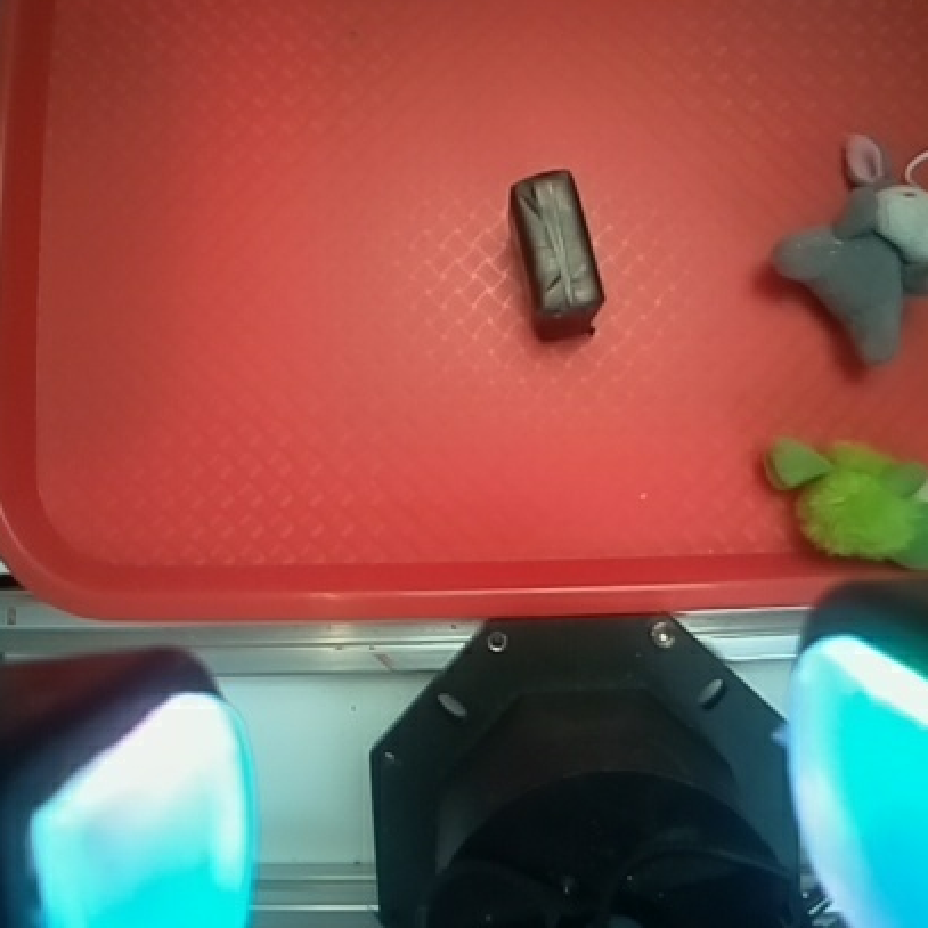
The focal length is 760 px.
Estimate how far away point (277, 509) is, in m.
0.279
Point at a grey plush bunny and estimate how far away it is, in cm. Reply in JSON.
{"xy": [881, 254], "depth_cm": 26.2}
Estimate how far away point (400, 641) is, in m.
0.279
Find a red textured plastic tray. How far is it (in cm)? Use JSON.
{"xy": [247, 464], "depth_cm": 28.0}
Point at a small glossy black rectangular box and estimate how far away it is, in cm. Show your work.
Position in the image: (557, 254)
Endpoints: (523, 262), (590, 247)
Span in the image = √((590 - 523)² + (262 - 247)²) = 69 px
Physical span ≈ 2.2 cm
Depth = focal length · physical span / span in the image = 760 · 2.2 / 69 = 24.2 cm
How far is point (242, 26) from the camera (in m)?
0.292
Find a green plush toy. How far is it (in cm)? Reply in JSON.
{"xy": [876, 507], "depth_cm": 26.3}
